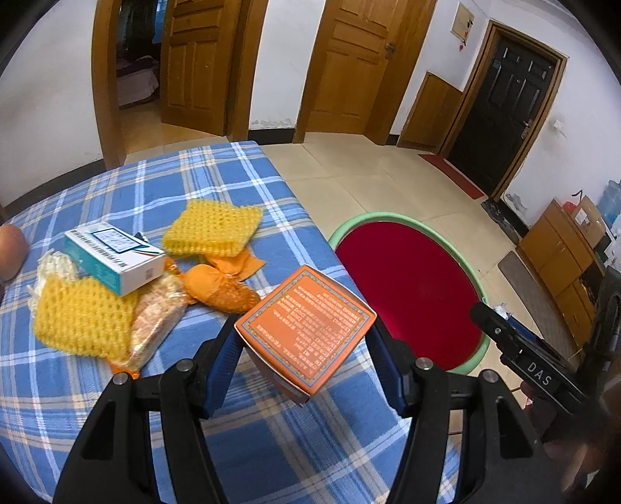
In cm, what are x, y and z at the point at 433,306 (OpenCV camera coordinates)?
(21.7, 8.5, 36.6)

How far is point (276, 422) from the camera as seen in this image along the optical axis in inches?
5.17

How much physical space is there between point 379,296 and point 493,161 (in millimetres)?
2566

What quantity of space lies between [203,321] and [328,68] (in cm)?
194.3

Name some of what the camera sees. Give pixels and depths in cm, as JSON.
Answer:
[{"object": "teal-white box", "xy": [113, 257], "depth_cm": 12.0}, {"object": "orange box", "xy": [306, 330], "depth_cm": 9.3}, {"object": "blue checked tablecloth", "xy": [116, 186], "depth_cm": 23.8}]

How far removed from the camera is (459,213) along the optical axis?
153.7 cm

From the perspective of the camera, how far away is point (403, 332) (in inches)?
17.39

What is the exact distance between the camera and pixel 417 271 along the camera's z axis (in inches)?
14.79

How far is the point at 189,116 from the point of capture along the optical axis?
4.949ft

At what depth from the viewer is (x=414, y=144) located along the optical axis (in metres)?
2.20

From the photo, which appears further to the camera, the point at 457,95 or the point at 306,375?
the point at 457,95

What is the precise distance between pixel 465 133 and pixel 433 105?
0.61m

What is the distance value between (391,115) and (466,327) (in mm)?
2110

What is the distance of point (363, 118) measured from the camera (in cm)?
194.5

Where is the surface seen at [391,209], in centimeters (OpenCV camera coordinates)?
(49.1, -27.4, 131.8)

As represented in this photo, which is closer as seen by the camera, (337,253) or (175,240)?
(175,240)

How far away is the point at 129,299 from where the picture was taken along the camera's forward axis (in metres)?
0.13

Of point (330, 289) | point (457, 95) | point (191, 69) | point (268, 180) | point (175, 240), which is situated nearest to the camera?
point (330, 289)
